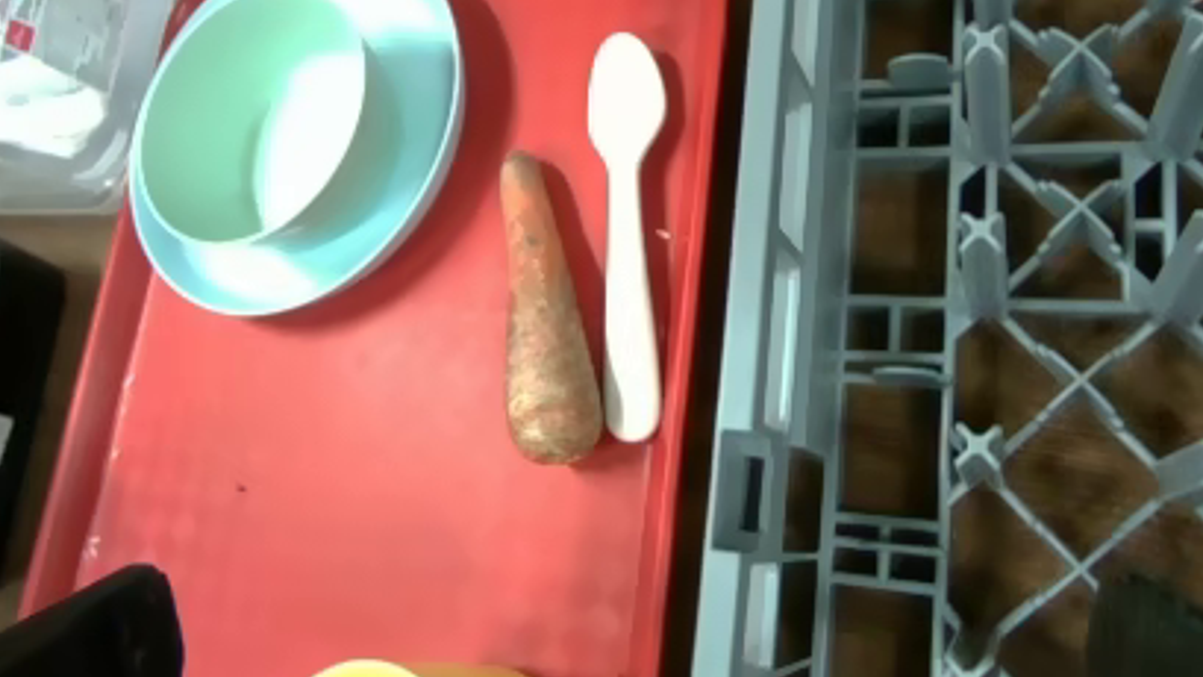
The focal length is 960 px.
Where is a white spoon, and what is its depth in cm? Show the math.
Pixel: (625, 78)
Opposite edges: (627, 33), (627, 440)
Apparent span = 440 - 33 = 407 px
Real span: about 16.0 cm
Depth = focal length * real span / apparent span = 960 * 16.0 / 407 = 37.7 cm
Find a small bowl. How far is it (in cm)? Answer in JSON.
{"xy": [260, 89], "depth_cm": 44.7}
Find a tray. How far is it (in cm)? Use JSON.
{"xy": [292, 463], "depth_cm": 40.5}
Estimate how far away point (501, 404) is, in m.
0.376
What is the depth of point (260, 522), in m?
0.403
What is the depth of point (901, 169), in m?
0.334
